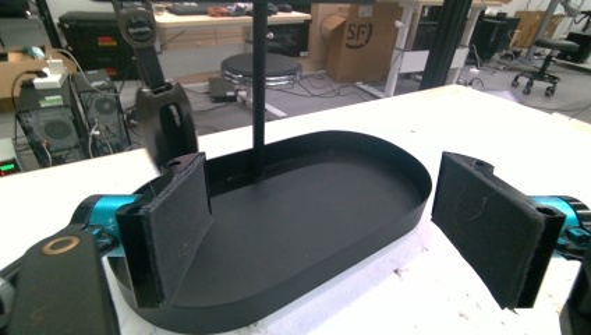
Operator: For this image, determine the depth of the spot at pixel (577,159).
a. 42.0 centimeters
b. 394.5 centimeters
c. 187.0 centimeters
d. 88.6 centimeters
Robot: a
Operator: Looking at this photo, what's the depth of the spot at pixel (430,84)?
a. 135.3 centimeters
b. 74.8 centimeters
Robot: a
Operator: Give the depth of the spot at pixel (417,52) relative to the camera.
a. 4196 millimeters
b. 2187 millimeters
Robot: b
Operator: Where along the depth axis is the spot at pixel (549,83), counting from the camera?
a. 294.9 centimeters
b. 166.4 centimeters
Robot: a
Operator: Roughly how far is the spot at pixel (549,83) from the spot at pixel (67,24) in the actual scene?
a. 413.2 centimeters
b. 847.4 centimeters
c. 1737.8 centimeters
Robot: a
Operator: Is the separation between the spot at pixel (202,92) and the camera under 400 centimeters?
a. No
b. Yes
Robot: b
